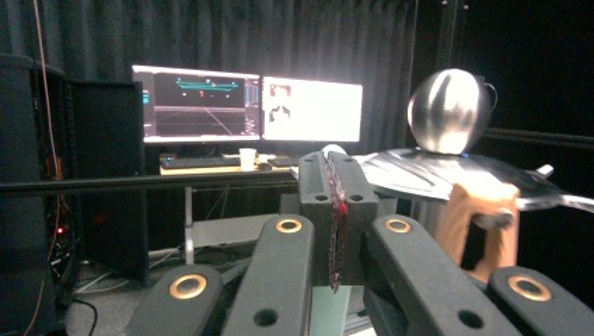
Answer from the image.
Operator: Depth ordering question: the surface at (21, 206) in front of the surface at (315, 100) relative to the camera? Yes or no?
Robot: yes
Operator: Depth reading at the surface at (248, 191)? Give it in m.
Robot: 1.94 m
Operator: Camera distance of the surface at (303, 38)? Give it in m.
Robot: 2.07 m
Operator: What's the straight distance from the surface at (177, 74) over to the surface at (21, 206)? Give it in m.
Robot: 0.78 m
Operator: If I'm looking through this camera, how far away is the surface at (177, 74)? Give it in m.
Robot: 1.40 m
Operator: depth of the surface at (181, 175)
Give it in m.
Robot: 1.01 m
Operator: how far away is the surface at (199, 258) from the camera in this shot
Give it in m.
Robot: 1.96 m
